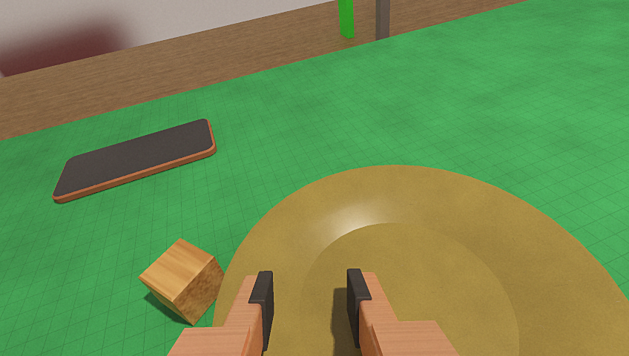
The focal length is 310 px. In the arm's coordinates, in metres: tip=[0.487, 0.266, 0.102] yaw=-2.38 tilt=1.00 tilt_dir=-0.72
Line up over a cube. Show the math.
Cube: at (185, 280)
Spot straight below the gripper: (314, 305)
Error right in the image: about -0.067 m
Error up in the image: about 0.008 m
Image right, in the arm's axes = (cos(yaw), sin(yaw)) = (cos(-2.38), sin(-2.38)) = (-0.724, -0.690)
Image up, in the arm's axes = (-sin(yaw), cos(yaw)) = (0.690, -0.724)
Move = error right * image right + error up * image up = -0.067 * (-0.724, -0.690) + 0.008 * (0.690, -0.724) = (0.054, 0.040) m
New position = tip + move = (0.487, 0.266) + (0.054, 0.040) = (0.541, 0.306) m
Distance to move = sqrt(0.054^2 + 0.040^2) = 0.067 m
Lined up already (within 0.02 m)? 0.067 >= 0.02, so no
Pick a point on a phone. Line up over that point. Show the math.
Phone: at (134, 159)
Spot straight below the gripper: (314, 305)
Error right in the image: about -0.176 m
Error up in the image: about 0.164 m
Image right, in the arm's axes = (cos(yaw), sin(yaw)) = (cos(-2.38), sin(-2.38)) = (-0.724, -0.690)
Image up, in the arm's axes = (-sin(yaw), cos(yaw)) = (0.690, -0.724)
Move = error right * image right + error up * image up = -0.176 * (-0.724, -0.690) + 0.164 * (0.690, -0.724) = (0.241, 0.003) m
New position = tip + move = (0.487, 0.266) + (0.241, 0.003) = (0.728, 0.269) m
Distance to move = sqrt(0.241^2 + 0.003^2) = 0.241 m
Lined up already (within 0.02 m)? 0.241 >= 0.02, so no
